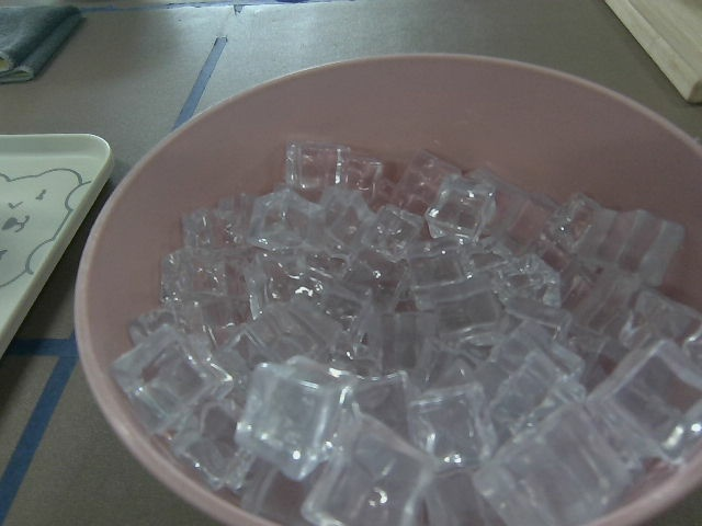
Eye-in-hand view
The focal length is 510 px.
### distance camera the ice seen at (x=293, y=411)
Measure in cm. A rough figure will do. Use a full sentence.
The ice seen at (x=293, y=411) lies at roughly 14 centimetres from the camera.

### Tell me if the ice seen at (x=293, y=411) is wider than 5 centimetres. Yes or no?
No

